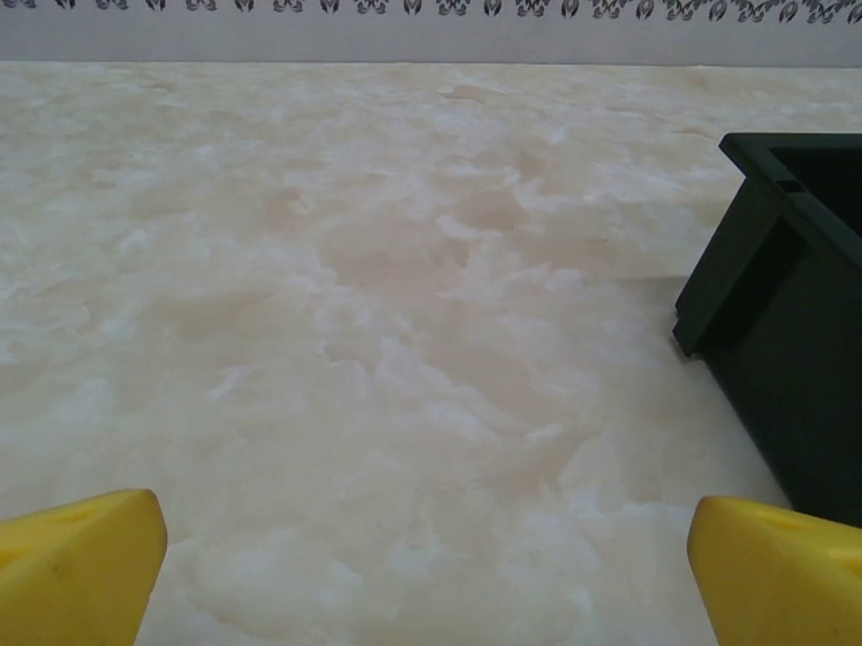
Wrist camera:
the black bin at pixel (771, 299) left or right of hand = right
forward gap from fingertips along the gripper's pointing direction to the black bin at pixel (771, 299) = 90 millimeters
